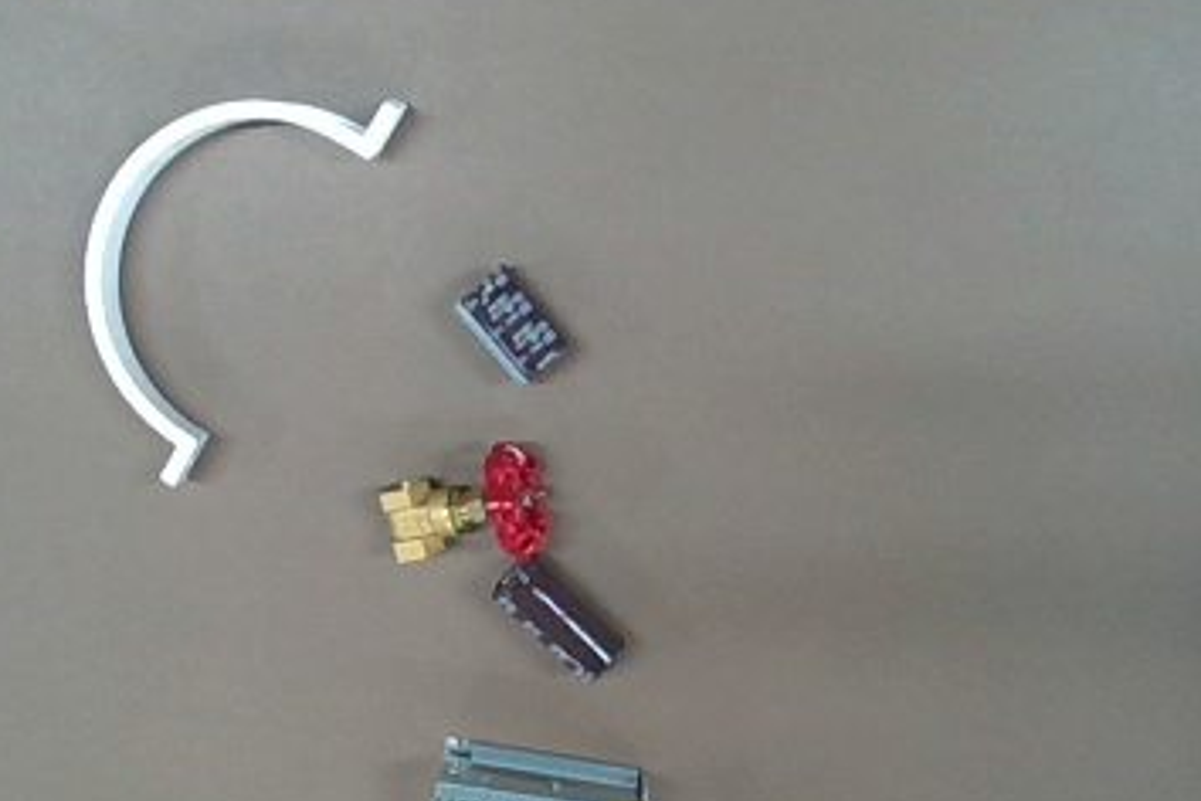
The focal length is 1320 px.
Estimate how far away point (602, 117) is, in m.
0.581
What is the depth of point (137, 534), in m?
0.632
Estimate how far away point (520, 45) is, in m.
0.576
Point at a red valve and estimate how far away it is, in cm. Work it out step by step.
Pixel: (517, 504)
Edges: (515, 442), (515, 554)
Apparent size = 554 - 442 = 112 px
Real size ≈ 5.0 cm
Depth = focal length * real size / apparent size = 1320 * 5.0 / 112 = 58.9 cm
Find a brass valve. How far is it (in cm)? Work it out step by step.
Pixel: (425, 514)
Edges: (390, 528), (484, 499)
Apparent size = sqrt((484 - 390)^2 + (528 - 499)^2) = 98 px
Real size ≈ 4.5 cm
Depth = focal length * real size / apparent size = 1320 * 4.5 / 98 = 60.6 cm
